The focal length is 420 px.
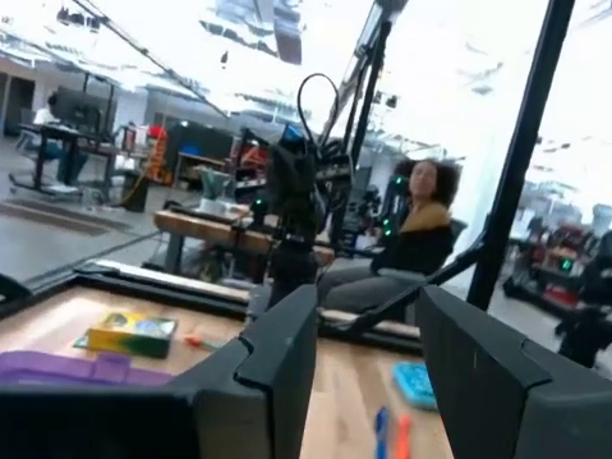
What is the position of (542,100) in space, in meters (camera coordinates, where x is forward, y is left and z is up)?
(0.730, -0.436, 0.238)

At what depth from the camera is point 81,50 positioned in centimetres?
525.2

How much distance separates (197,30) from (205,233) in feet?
14.118

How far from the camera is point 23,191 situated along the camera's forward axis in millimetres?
5386

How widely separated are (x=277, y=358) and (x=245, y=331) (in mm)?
12

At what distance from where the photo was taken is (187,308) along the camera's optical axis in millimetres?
773

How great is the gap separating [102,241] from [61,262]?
31.62 inches

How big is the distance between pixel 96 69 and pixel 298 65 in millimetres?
2484

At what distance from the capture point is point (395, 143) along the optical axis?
4.873 meters

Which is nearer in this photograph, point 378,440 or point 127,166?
point 378,440

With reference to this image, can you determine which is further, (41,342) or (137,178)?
(137,178)

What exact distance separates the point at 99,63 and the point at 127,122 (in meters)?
0.759

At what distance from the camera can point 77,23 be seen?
5.210m

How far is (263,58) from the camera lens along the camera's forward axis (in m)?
5.242

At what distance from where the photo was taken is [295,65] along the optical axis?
5.232 metres

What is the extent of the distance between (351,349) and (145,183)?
17.442ft

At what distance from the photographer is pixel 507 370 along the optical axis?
0.061m

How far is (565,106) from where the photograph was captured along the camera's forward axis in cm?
410.7

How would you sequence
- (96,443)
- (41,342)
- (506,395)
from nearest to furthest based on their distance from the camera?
(96,443) < (506,395) < (41,342)

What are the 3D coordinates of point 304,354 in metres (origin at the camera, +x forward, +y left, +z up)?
(0.082, 0.000, -0.025)

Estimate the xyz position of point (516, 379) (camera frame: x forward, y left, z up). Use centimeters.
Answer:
(5.8, -3.1, -2.2)

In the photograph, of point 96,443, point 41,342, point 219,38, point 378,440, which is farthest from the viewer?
point 219,38

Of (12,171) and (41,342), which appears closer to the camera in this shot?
(41,342)
